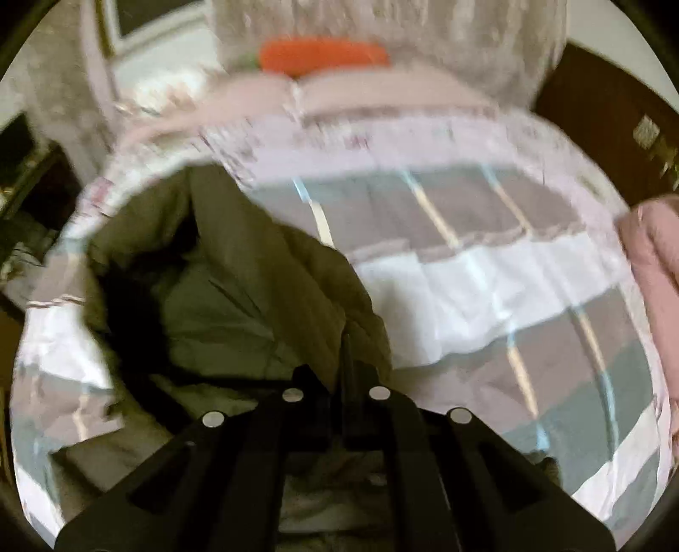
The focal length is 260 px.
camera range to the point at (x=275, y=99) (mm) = 666
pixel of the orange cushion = (x=323, y=55)
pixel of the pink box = No pink box in this image.
